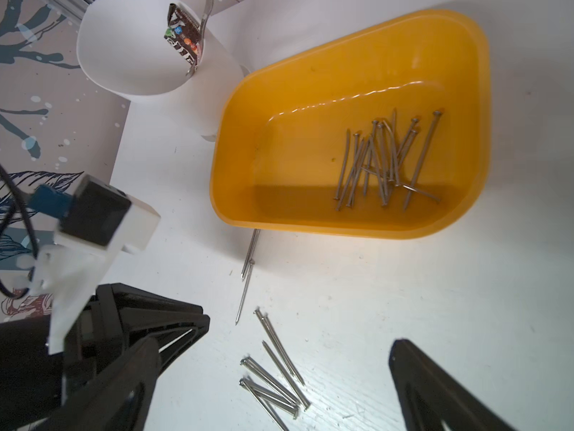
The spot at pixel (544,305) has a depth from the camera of 7.1 in.
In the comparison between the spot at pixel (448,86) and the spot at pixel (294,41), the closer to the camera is the spot at pixel (448,86).
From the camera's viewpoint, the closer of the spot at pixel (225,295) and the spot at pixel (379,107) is the spot at pixel (379,107).
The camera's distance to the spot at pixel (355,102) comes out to 10.7 in.
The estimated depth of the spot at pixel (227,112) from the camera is 11.0 in.
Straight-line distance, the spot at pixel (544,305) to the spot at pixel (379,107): 7.8 in.
